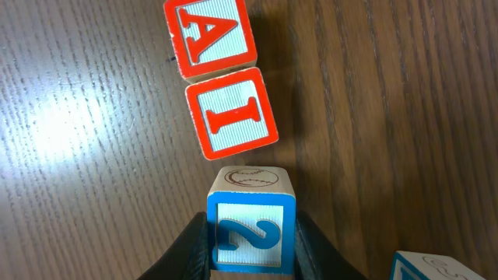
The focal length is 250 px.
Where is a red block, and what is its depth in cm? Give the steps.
Position in the image: (227, 99)
Edges: (221, 77), (242, 151)
Span in pixels = √((242 − 221)² + (151 − 77)²) = 77 px
Physical span ≈ 2.7 cm
Distance from the camera = focal length × physical span ÷ span in pixels = 250 × 2.7 ÷ 77 = 8.8 cm
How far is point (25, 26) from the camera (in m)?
0.117
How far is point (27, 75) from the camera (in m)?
0.119
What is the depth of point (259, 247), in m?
0.084
